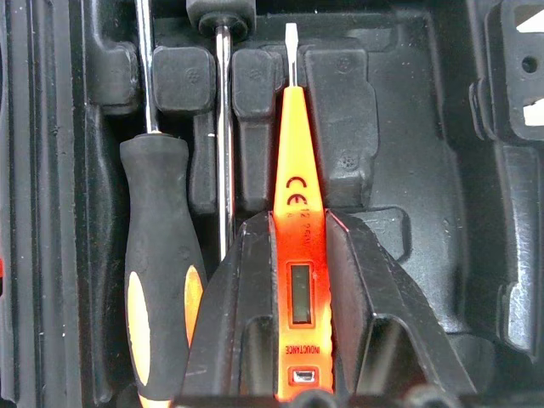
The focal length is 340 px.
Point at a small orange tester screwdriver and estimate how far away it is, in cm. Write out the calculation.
Position in the image: (299, 195)
Opposite edges: (272, 212), (323, 211)
Apparent size = sqrt((323 - 272)^2 + (212 - 211)^2) = 51 px
Physical size: about 1.4 cm
Distance = focal length * physical size / apparent size = 340 * 1.4 / 51 = 9.3 cm
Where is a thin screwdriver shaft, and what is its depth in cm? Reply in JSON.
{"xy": [223, 127], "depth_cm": 10.1}
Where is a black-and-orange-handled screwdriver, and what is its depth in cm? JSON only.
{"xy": [162, 256], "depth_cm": 9.4}
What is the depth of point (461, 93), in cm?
10.8
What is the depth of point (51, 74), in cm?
9.1
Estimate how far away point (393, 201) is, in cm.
11.5
